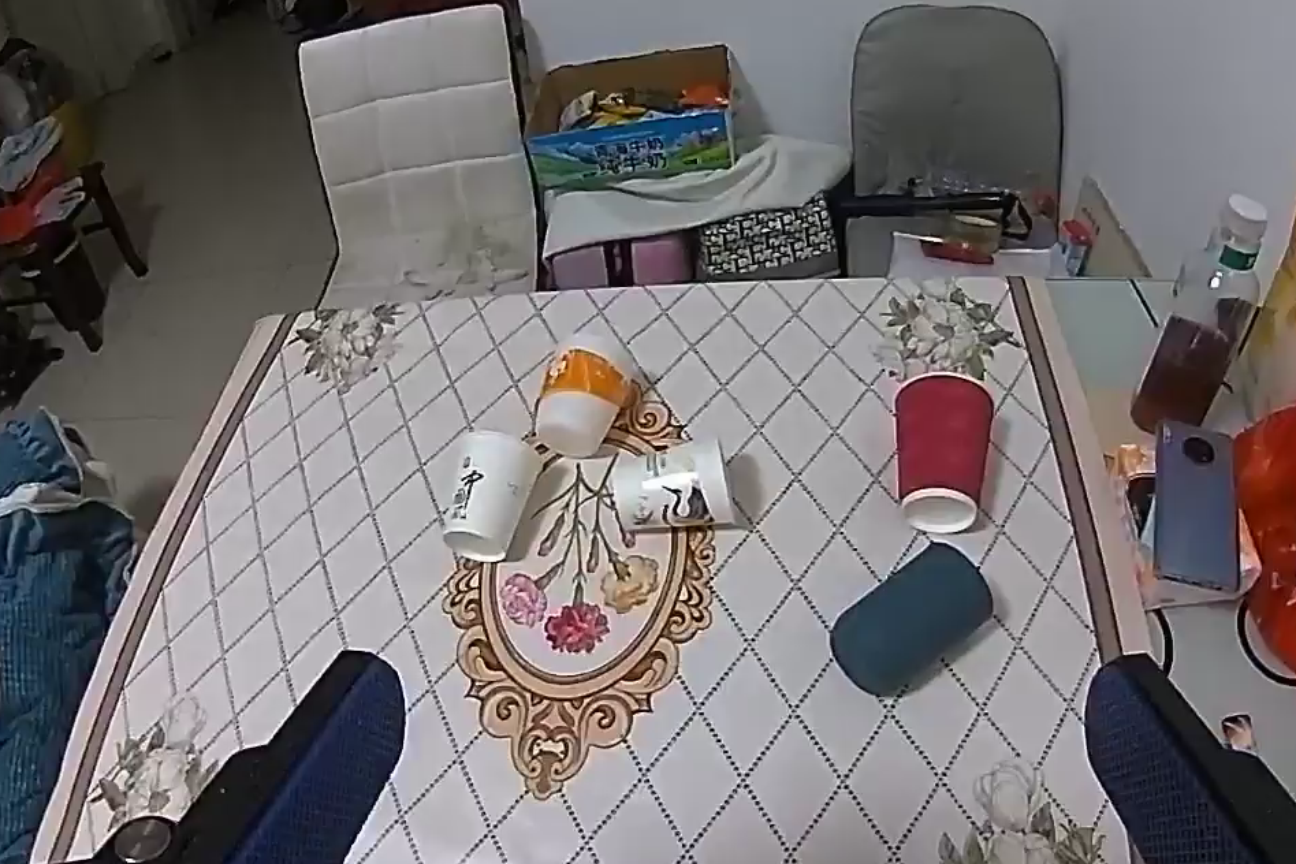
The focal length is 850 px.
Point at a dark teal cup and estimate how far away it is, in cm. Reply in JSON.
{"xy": [913, 618], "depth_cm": 54.8}
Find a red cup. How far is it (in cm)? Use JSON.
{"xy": [939, 449], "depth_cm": 63.8}
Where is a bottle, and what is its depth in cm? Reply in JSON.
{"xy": [1199, 311], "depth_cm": 63.5}
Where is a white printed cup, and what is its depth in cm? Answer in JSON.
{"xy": [681, 486], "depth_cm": 63.4}
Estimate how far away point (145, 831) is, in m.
0.064
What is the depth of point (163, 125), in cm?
308.4
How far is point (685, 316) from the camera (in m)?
0.852
